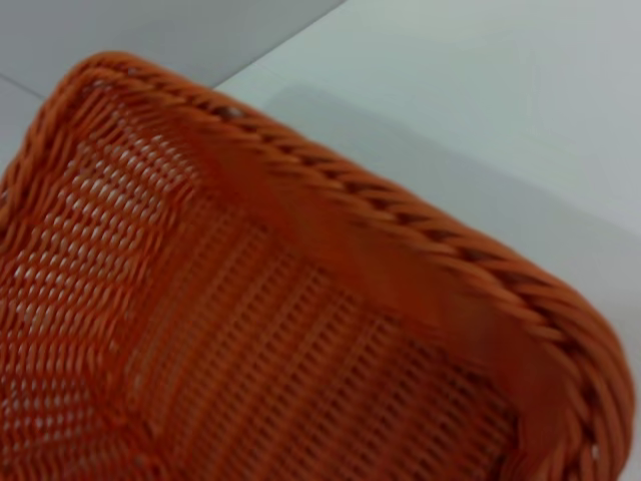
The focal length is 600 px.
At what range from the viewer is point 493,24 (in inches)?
12.11

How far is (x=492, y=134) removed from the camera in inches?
10.93

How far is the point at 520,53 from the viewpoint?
29.3 centimetres

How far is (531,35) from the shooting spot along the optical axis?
0.294 m

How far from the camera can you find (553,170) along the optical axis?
10.09 inches

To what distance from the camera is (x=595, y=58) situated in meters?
0.273

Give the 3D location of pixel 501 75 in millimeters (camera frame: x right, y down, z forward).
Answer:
(83, -79, 292)

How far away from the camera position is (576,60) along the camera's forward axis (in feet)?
0.910

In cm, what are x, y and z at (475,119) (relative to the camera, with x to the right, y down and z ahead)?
(6.9, -5.7, 28.6)

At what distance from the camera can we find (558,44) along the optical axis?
28.6 centimetres

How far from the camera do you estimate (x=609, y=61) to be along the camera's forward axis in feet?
0.885

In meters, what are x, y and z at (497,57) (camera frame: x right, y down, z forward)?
(0.083, -0.090, 0.298)
